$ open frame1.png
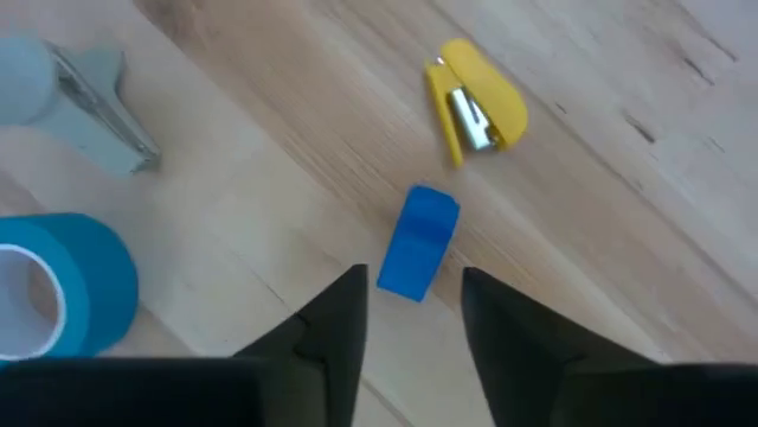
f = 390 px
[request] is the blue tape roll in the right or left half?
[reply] Left
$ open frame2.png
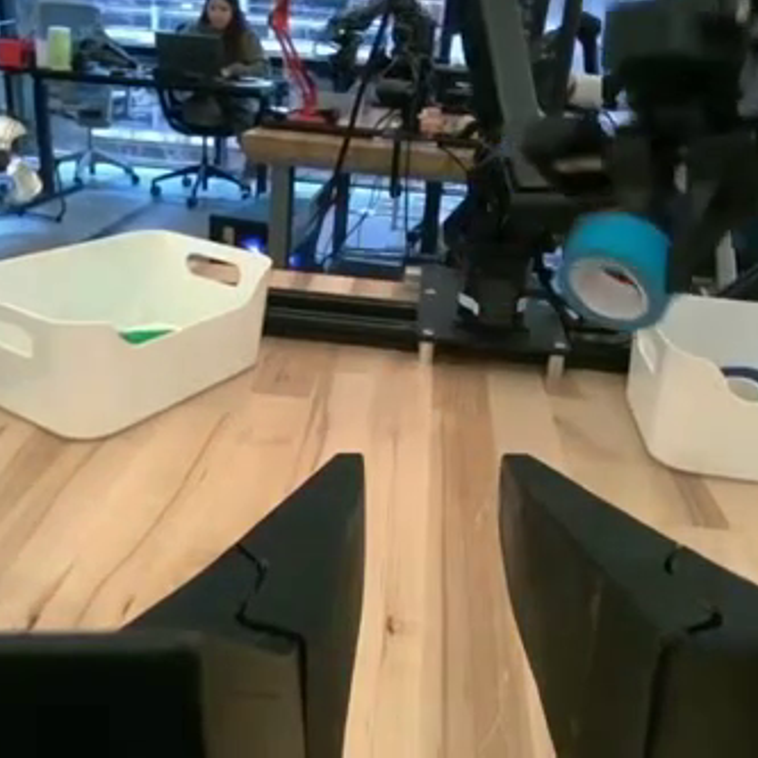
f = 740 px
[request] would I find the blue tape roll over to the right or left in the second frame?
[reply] Right
